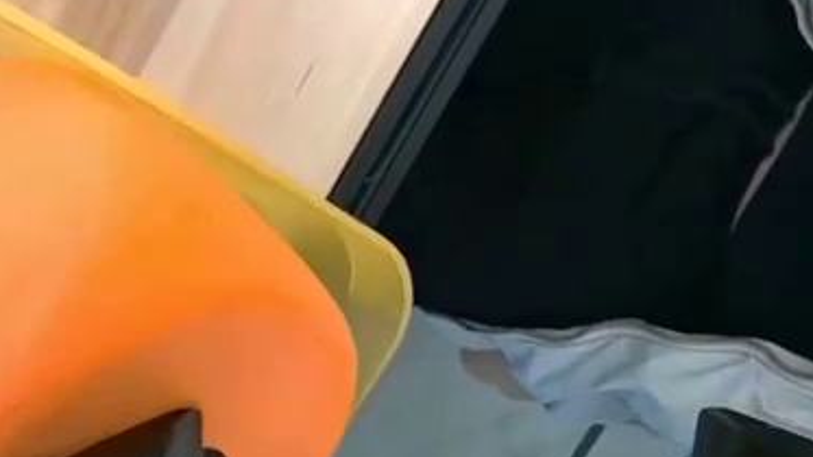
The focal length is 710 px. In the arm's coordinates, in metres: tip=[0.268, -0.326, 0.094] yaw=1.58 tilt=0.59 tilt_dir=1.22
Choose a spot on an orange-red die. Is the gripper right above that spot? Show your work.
Orange-red die: pixel (11, 327)
Spot straight below the gripper: (364, 352)
Gap right in the image ≈ -0.054 m
Gap up in the image ≈ 0.029 m
Image right, in the arm's axes = (cos(yaw), sin(yaw)) = (cos(1.58), sin(1.58)) = (-0.009, 1.000)
Image up, in the arm's axes = (-sin(yaw), cos(yaw)) = (-1.000, -0.009)
Move = gap right · image right + gap up · image up = -0.054 · (-0.009, 1.000) + 0.029 · (-1.000, -0.009) = (-0.029, -0.054) m
Target = tip + move = (0.268, -0.326) + (-0.029, -0.054) = (0.239, -0.380) m
Distance to move = √((-0.029)² + (-0.054)²) = 0.061 m
Lined up (within 0.02 m)? 0.061 ≥ 0.02, so no
